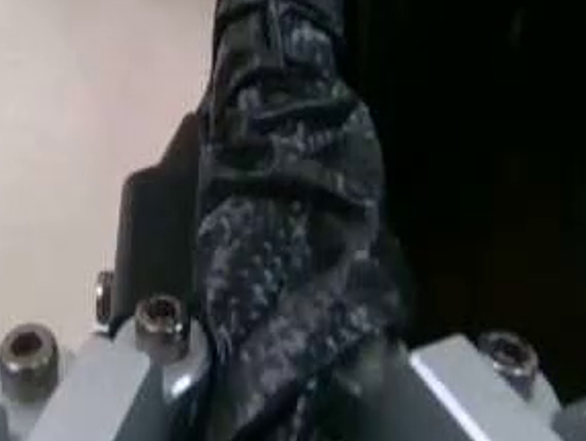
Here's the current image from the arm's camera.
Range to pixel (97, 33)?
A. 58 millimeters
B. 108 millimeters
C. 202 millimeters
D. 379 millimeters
D. 379 millimeters
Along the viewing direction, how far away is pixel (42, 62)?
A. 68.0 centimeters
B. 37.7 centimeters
B. 37.7 centimeters
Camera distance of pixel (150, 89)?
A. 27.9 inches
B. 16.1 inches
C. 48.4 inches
B. 16.1 inches
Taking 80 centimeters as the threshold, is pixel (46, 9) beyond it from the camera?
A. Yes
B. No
B. No
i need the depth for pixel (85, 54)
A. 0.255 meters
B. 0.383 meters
B. 0.383 meters
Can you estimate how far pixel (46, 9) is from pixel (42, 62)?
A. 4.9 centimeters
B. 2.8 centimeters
B. 2.8 centimeters
